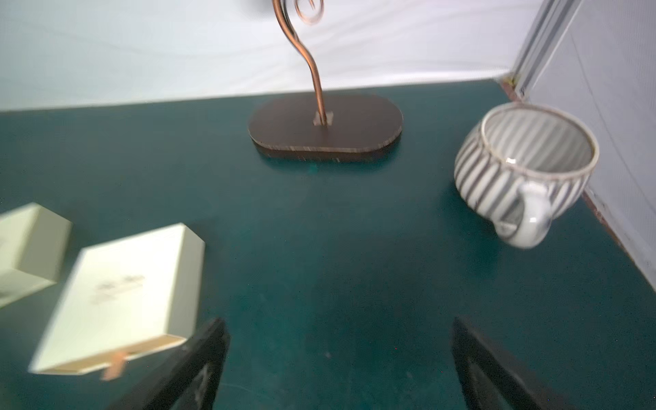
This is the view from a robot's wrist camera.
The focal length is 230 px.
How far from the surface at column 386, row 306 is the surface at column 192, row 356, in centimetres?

approx. 16.3cm

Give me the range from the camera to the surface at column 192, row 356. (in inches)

approx. 3.2in

